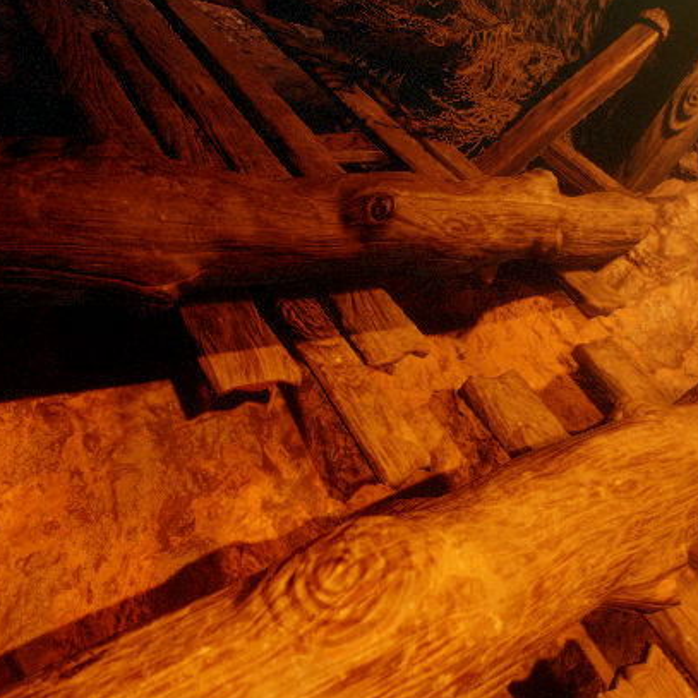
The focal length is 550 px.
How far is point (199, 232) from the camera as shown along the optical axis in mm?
1354

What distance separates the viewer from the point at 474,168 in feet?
10.1

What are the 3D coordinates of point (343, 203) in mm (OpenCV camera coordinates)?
(-18, -427, 1649)

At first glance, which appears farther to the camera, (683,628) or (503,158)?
(503,158)

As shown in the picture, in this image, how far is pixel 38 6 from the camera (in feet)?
8.35

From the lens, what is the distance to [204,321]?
1466mm

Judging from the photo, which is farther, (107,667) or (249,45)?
(249,45)

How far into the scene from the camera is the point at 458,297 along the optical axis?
2533mm

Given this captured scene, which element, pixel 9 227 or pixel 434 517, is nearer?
pixel 434 517

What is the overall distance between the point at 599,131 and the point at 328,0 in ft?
6.07

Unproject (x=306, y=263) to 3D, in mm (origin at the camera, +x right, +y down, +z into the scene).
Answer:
(-126, -244, 1595)

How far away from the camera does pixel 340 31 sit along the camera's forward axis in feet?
13.5

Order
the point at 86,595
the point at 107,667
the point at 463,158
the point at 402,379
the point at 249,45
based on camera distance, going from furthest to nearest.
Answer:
1. the point at 249,45
2. the point at 463,158
3. the point at 402,379
4. the point at 86,595
5. the point at 107,667

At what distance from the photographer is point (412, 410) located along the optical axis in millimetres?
2093

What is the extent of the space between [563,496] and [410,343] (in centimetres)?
79

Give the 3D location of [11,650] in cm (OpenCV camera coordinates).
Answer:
(-77, 69, 119)

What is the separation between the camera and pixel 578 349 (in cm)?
221

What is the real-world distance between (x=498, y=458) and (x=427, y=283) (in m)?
0.88

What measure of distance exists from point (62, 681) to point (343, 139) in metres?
2.77

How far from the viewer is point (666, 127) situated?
3039 mm

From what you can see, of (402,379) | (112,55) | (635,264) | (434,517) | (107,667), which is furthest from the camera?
(635,264)

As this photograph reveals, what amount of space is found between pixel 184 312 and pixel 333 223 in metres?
0.50

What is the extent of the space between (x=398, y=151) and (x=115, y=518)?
87.5 inches
